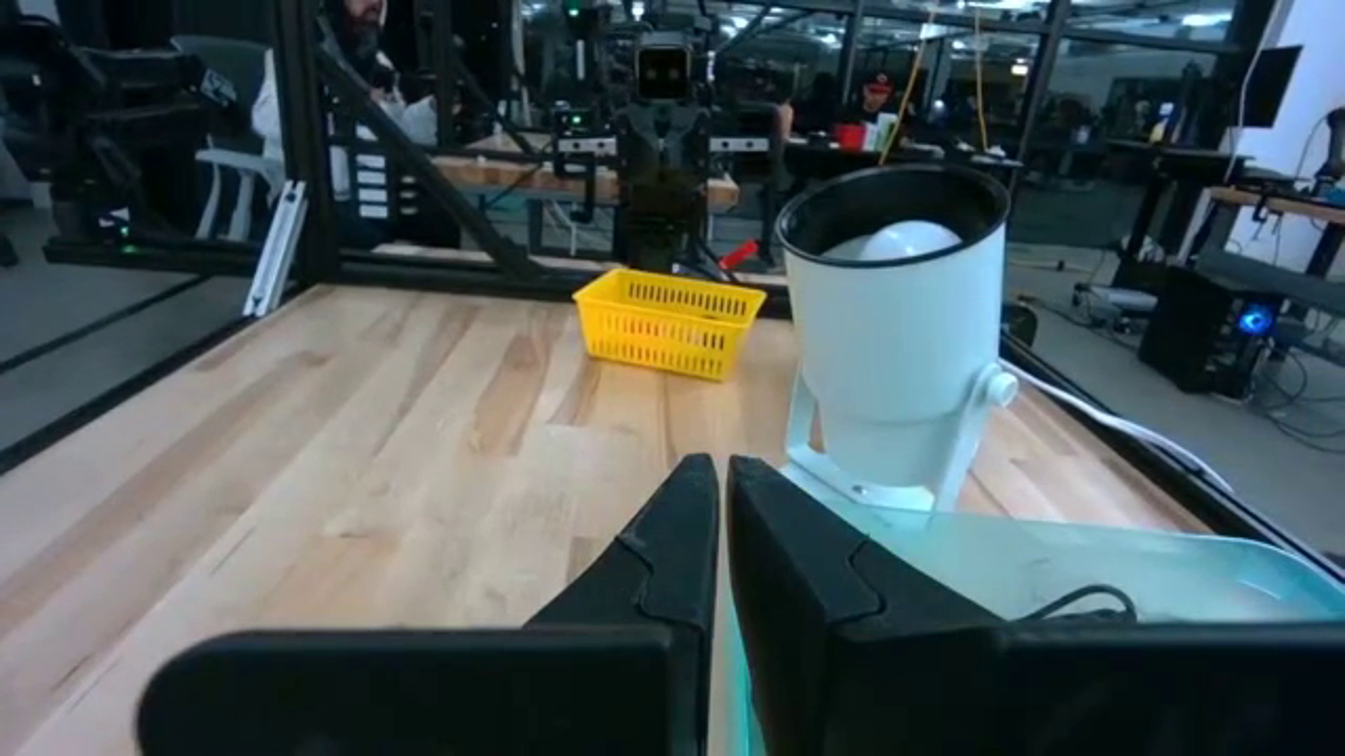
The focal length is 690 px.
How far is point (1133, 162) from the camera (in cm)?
399.8
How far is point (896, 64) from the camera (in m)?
4.20
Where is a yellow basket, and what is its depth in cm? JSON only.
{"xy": [665, 322], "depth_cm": 56.6}
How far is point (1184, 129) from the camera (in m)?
3.53
